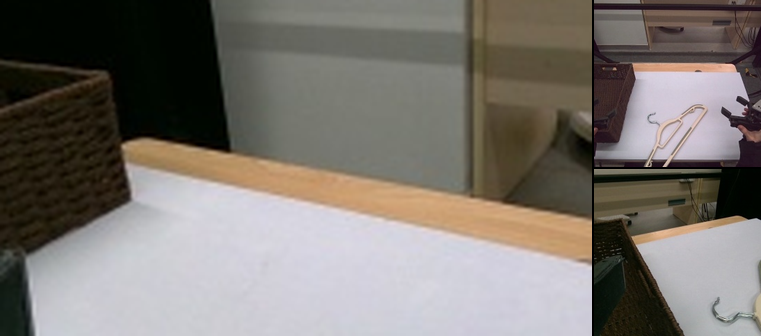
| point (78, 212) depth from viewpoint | 0.6 m |
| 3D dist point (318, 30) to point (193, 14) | 0.3 m |
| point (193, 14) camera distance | 1.7 m |
